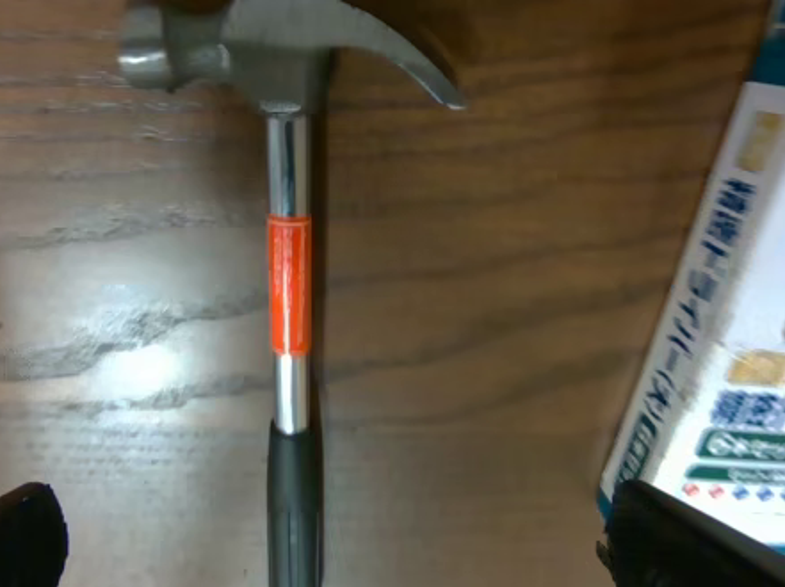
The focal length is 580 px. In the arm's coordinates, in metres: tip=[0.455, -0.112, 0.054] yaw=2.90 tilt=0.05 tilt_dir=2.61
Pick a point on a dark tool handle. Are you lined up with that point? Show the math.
Dark tool handle: at (296, 461)
Where the gripper would land: (315, 361)
Offset right in the picture ~ -0.005 m
Offset up in the picture ~ -0.033 m
Picture right, in the arm's axes = (cos(yaw), sin(yaw)) = (cos(2.90), sin(2.90)) = (-0.971, 0.239)
Picture up, in the arm's axes = (-sin(yaw), cos(yaw)) = (-0.239, -0.971)
Move = offset right * picture right + offset up * picture up = -0.005 * (-0.971, 0.239) + (-0.033) * (-0.239, -0.971) = (0.013, 0.031) m
New position = tip + move = (0.455, -0.112) + (0.013, 0.031) = (0.468, -0.081) m
Distance to move = sqrt(0.013**2 + 0.031**2) = 0.034 m
Lined up (within 0.02 m)? 0.034 >= 0.02, so no
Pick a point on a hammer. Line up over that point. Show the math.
Hammer: at (260, 45)
Where the gripper would land: (315, 361)
Offset right in the picture ~ -0.009 m
Offset up in the picture ~ 0.072 m
Picture right, in the arm's axes = (cos(yaw), sin(yaw)) = (cos(2.90), sin(2.90)) = (-0.971, 0.239)
Picture up, in the arm's axes = (-sin(yaw), cos(yaw)) = (-0.239, -0.971)
Move = offset right * picture right + offset up * picture up = -0.009 * (-0.971, 0.239) + 0.072 * (-0.239, -0.971) = (-0.008, -0.072) m
New position = tip + move = (0.455, -0.112) + (-0.008, -0.072) = (0.447, -0.184) m
Distance to move = sqrt((-0.008)**2 + (-0.072)**2) = 0.072 m
Lined up before moving (within 0.02 m)? 0.072 >= 0.02, so no
